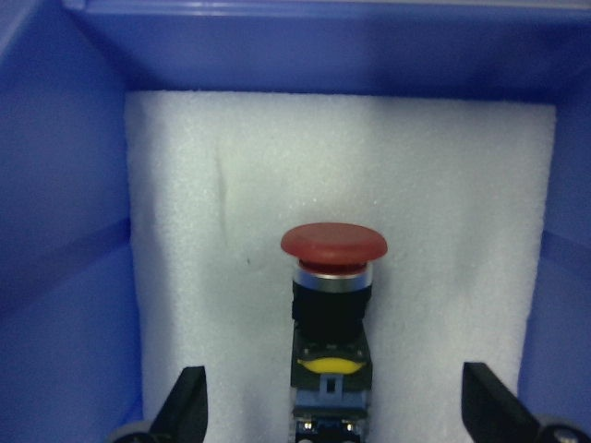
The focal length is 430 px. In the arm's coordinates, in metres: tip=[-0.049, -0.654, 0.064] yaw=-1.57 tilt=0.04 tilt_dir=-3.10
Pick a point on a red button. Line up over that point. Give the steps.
Red button: at (333, 248)
Where the gripper would land: (331, 376)
Gap right in the picture ≈ 0.000 m
Gap up in the picture ≈ 0.052 m
Picture right, in the arm's axes = (cos(yaw), sin(yaw)) = (cos(-1.57), sin(-1.57)) = (0.001, -1.000)
Picture up, in the arm's axes = (-sin(yaw), cos(yaw)) = (1.000, 0.001)
Move = gap right × picture right + gap up × picture up = 0.000 × (0.001, -1.000) + 0.052 × (1.000, 0.001) = (0.052, 0.000) m
New position = tip + move = (-0.049, -0.654) + (0.052, 0.000) = (0.003, -0.654) m
Length of the move = √(0.052² + 0.000²) = 0.052 m
Lined up to begin with (within 0.02 m)? 0.052 ≥ 0.02, so no
